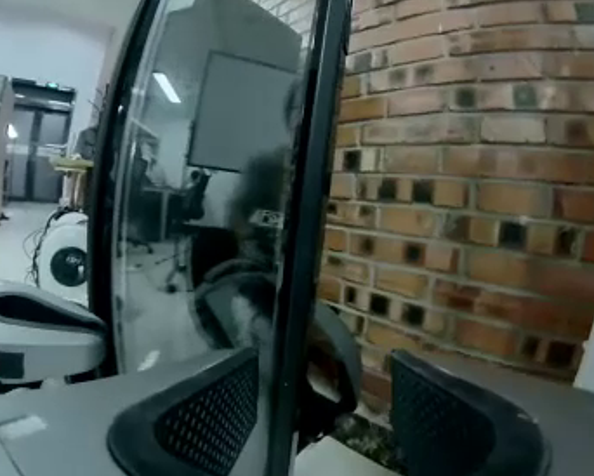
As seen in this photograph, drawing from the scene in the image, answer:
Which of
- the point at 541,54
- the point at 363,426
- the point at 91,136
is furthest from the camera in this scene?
the point at 91,136

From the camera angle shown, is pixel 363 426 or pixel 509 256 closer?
pixel 509 256

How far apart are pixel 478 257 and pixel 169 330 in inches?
20.61

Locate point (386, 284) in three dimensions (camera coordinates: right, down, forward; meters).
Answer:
(0.179, 0.095, 0.508)

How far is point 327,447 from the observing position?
550mm

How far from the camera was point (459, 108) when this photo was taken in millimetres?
390

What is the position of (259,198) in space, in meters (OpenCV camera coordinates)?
(-0.045, -0.046, 0.309)

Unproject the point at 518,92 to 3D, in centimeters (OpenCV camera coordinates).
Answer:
(37.1, -24.4, 31.7)

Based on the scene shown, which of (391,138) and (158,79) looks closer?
(158,79)

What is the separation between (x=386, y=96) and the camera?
48.7cm

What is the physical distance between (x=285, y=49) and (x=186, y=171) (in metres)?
0.209

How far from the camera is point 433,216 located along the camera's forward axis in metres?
0.439

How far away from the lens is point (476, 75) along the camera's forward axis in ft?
1.185

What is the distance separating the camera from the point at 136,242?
392 millimetres

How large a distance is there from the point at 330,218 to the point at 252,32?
404 millimetres

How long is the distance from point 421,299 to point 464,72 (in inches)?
17.31

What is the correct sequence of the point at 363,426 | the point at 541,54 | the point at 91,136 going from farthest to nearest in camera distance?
1. the point at 91,136
2. the point at 363,426
3. the point at 541,54

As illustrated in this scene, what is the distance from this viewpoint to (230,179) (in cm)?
32.6

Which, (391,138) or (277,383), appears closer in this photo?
(277,383)

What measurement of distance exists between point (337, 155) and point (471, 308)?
42.1cm

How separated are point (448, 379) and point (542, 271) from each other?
0.418 metres

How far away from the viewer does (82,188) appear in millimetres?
2062

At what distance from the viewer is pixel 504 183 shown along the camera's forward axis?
1.153 ft
